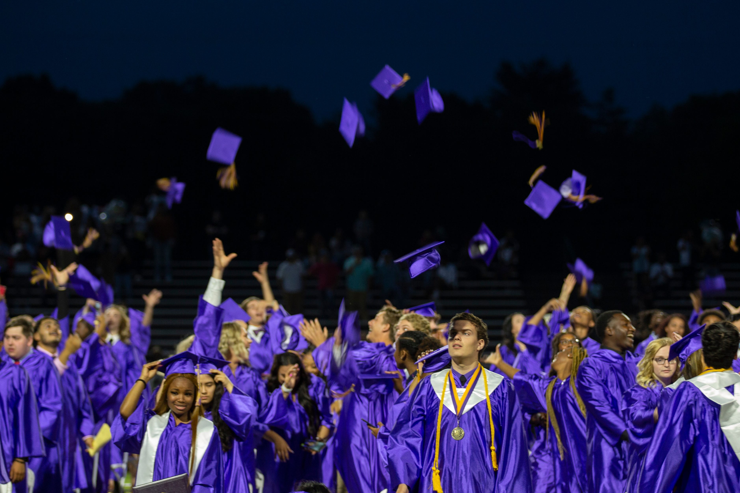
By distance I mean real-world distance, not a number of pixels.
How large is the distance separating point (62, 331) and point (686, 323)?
5893 millimetres

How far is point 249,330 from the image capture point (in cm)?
1001

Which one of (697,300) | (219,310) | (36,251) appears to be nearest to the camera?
(219,310)

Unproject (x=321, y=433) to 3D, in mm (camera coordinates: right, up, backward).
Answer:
(-339, -1300, -7909)

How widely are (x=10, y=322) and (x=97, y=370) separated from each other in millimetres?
1718

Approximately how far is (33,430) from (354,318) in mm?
2232

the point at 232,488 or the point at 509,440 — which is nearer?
the point at 509,440

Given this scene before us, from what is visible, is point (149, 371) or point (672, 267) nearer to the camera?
point (149, 371)

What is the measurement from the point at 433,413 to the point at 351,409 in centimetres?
246

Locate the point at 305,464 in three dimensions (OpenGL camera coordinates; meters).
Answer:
(-0.45, -1.53, -8.02)

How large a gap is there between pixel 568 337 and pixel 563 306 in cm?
253

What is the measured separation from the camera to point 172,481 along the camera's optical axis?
237 inches

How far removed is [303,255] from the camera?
2714 centimetres

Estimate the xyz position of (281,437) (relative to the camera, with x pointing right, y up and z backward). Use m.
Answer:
(-0.59, -1.28, -7.61)

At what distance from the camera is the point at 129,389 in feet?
34.7

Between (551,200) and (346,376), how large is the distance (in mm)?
5255

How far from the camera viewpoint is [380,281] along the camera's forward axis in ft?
76.2

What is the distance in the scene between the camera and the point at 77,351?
10472mm

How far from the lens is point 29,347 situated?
8.36m

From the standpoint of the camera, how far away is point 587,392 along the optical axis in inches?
281

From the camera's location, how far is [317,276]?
22729 millimetres

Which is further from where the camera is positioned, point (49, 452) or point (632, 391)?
point (49, 452)

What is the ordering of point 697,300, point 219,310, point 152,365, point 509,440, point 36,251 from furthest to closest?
point 36,251 → point 697,300 → point 219,310 → point 152,365 → point 509,440
